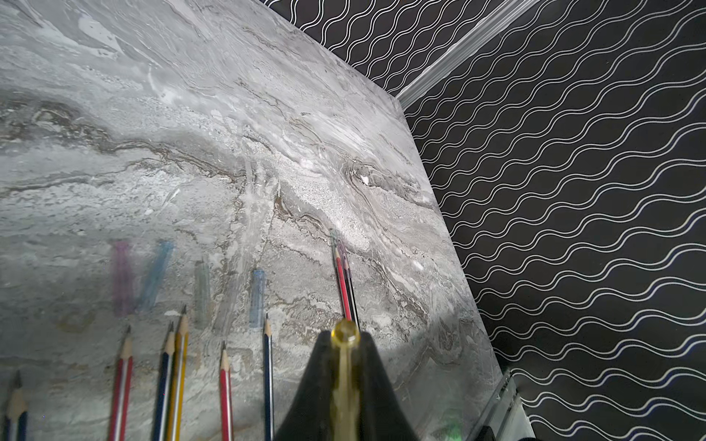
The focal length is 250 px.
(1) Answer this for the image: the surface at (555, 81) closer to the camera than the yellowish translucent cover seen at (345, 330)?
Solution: No.
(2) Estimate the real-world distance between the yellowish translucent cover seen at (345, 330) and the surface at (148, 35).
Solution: 32.9 cm.
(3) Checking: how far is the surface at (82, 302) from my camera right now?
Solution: 15.1 cm.
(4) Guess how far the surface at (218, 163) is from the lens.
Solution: 25.0 cm.
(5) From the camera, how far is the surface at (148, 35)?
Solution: 24.9 cm.
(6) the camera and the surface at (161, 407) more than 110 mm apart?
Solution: Yes.
